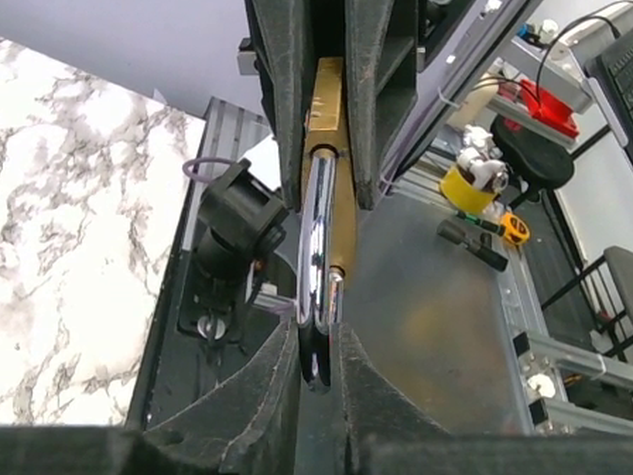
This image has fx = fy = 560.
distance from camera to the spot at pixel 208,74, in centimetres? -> 81.5cm
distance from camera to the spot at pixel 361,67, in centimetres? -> 17.4cm
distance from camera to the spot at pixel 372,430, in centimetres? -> 7.6cm
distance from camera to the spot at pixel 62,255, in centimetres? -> 57.6cm
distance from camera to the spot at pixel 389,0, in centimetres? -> 17.7cm
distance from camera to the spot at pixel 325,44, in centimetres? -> 20.7cm
